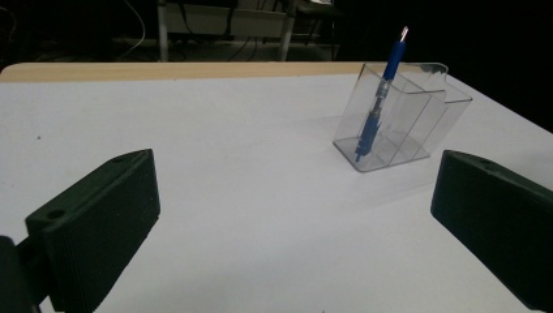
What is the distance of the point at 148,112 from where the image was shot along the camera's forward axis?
1.061 feet

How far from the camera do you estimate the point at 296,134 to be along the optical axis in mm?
347

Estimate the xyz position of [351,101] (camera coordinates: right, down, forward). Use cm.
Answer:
(8.1, -6.1, 30.8)

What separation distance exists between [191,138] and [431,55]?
1057 millimetres

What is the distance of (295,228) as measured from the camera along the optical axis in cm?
24.3

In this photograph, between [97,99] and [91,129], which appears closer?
[91,129]

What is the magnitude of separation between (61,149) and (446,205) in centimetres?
30.3

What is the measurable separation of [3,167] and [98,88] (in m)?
0.145

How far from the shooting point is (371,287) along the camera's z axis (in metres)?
0.215

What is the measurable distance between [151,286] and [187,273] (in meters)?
0.023

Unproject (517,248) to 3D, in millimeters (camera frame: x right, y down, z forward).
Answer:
(60, 23, 70)

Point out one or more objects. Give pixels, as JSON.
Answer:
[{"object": "clear plastic compartmented holder", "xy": [399, 120]}]

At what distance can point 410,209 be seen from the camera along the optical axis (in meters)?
0.288

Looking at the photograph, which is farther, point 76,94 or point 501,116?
point 501,116

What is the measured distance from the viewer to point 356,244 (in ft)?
0.797

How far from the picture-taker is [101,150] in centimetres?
26.6

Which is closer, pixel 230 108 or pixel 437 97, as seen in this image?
pixel 437 97

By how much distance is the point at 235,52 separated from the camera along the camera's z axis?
202.5cm
